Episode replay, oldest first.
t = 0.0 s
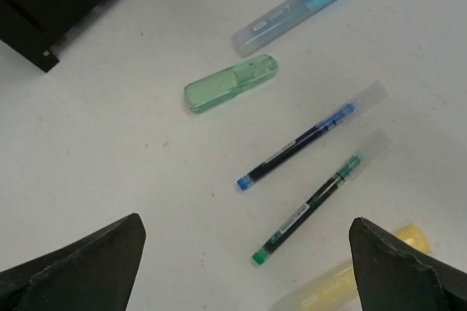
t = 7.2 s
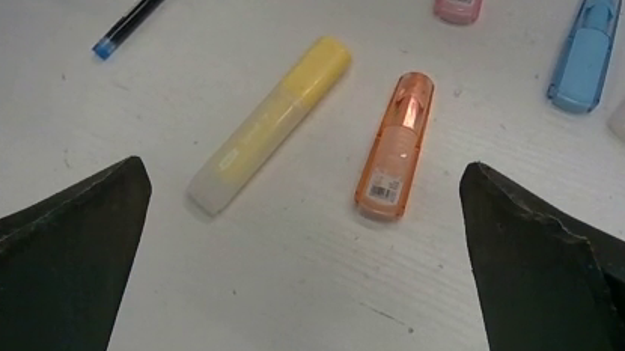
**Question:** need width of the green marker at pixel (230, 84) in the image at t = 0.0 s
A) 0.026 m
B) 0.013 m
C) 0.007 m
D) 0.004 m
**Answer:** A) 0.026 m

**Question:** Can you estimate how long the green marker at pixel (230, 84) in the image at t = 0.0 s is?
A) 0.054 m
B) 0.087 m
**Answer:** B) 0.087 m

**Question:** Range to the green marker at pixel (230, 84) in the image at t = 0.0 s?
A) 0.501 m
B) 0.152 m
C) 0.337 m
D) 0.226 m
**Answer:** C) 0.337 m

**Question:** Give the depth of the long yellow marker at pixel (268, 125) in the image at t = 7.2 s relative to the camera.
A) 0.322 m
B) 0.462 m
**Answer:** A) 0.322 m

